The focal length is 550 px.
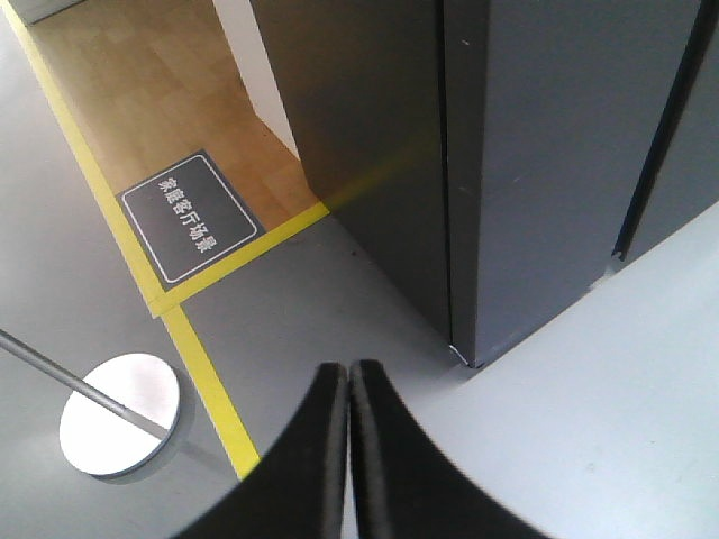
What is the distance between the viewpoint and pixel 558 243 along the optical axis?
3.132 feet

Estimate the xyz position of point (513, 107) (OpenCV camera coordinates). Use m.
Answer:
(0.196, -0.160, 0.641)

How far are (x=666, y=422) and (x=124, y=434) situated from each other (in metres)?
1.089

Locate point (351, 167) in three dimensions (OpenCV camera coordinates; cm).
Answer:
(1.6, -15.6, 110.1)

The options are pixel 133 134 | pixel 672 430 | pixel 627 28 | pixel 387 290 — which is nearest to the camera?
pixel 627 28

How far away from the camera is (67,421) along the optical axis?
123.9 cm

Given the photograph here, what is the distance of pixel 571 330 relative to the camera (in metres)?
1.194

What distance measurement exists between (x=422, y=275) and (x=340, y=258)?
0.350 m

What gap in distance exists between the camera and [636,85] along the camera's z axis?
75.3 cm

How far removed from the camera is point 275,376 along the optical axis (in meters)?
1.253

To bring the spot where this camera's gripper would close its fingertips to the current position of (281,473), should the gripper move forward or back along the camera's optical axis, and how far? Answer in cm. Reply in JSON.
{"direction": "back", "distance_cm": 4.6}

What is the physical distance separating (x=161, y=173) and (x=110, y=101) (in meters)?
0.454

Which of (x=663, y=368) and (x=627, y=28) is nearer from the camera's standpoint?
(x=627, y=28)

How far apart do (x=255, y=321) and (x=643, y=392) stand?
840 mm

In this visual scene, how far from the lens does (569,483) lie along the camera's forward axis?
3.378ft

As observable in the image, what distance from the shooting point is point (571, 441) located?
106.8 cm

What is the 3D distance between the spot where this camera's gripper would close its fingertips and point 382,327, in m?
1.166

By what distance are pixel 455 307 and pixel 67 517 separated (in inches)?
35.65

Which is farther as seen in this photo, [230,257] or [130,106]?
[130,106]

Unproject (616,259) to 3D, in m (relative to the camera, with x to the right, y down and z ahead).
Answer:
(0.616, 0.029, 1.262)

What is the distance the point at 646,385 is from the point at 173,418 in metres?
0.971

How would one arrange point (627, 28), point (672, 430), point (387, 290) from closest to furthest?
point (627, 28)
point (672, 430)
point (387, 290)

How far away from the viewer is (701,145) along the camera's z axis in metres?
1.001

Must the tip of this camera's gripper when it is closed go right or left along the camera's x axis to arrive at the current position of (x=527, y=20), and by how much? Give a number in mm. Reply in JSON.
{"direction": "right", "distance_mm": 185}

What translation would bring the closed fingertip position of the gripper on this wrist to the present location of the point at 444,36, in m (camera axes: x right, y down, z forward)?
(0.109, -0.257, 0.483)

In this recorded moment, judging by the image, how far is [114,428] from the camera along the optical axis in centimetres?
121.4

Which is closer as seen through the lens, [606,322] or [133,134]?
[606,322]
